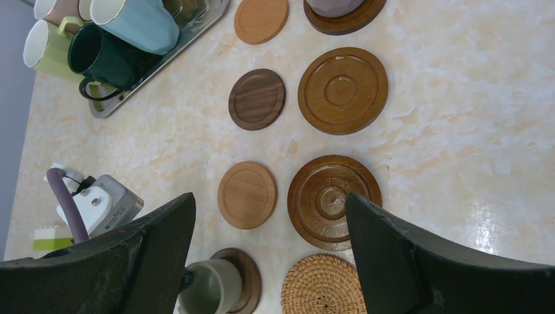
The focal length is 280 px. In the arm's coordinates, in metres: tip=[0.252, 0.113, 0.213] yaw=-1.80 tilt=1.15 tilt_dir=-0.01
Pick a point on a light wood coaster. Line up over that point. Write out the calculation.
Light wood coaster: at (247, 194)
Going straight down, the gripper lands at: (347, 214)
Error right in the image ≈ -0.130 m
Error up in the image ≈ 0.027 m
Image right, in the arm's axes = (cos(yaw), sin(yaw)) = (cos(-1.80), sin(-1.80)) = (-0.227, -0.974)
Image up, in the arm's axes = (-sin(yaw), cos(yaw)) = (0.974, -0.227)
Move = error right * image right + error up * image up = -0.130 * (-0.227, -0.974) + 0.027 * (0.974, -0.227) = (0.056, 0.120) m
New position = tip + move = (0.252, 0.113) + (0.056, 0.120) = (0.308, 0.233) m
Length of the move = sqrt(0.056^2 + 0.120^2) = 0.132 m
Lined up before moving (within 0.02 m)? 0.132 >= 0.02, so no
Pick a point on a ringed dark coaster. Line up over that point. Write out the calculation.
Ringed dark coaster: at (334, 199)
Going straight down, the gripper lands at: (347, 214)
Error right in the image ≈ -0.013 m
Error up in the image ≈ 0.016 m
Image right, in the arm's axes = (cos(yaw), sin(yaw)) = (cos(-1.80), sin(-1.80)) = (-0.227, -0.974)
Image up, in the arm's axes = (-sin(yaw), cos(yaw)) = (0.974, -0.227)
Move = error right * image right + error up * image up = -0.013 * (-0.227, -0.974) + 0.016 * (0.974, -0.227) = (0.019, 0.009) m
New position = tip + move = (0.252, 0.113) + (0.019, 0.009) = (0.271, 0.122) m
Length of the move = sqrt(0.019^2 + 0.009^2) = 0.021 m
Lined up before moving (within 0.02 m)? 0.021 >= 0.02, so no
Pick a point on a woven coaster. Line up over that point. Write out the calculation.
Woven coaster: at (324, 284)
Going straight down, the gripper lands at: (347, 214)
Error right in the image ≈ -0.029 m
Error up in the image ≈ -0.079 m
Image right, in the arm's axes = (cos(yaw), sin(yaw)) = (cos(-1.80), sin(-1.80)) = (-0.227, -0.974)
Image up, in the arm's axes = (-sin(yaw), cos(yaw)) = (0.974, -0.227)
Move = error right * image right + error up * image up = -0.029 * (-0.227, -0.974) + (-0.079) * (0.974, -0.227) = (-0.070, 0.046) m
New position = tip + move = (0.252, 0.113) + (-0.070, 0.046) = (0.182, 0.159) m
Length of the move = sqrt((-0.070)^2 + 0.046^2) = 0.084 m
Lined up before moving (within 0.02 m)? 0.084 >= 0.02, so no
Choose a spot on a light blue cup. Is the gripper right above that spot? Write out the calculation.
Light blue cup: at (137, 23)
Going straight down, the gripper lands at: (347, 214)
Error right in the image ≈ -0.269 m
Error up in the image ≈ 0.272 m
Image right, in the arm's axes = (cos(yaw), sin(yaw)) = (cos(-1.80), sin(-1.80)) = (-0.227, -0.974)
Image up, in the arm's axes = (-sin(yaw), cos(yaw)) = (0.974, -0.227)
Move = error right * image right + error up * image up = -0.269 * (-0.227, -0.974) + 0.272 * (0.974, -0.227) = (0.326, 0.200) m
New position = tip + move = (0.252, 0.113) + (0.326, 0.200) = (0.578, 0.313) m
Length of the move = sqrt(0.326^2 + 0.200^2) = 0.382 m
Lined up (within 0.02 m)? 0.382 >= 0.02, so no
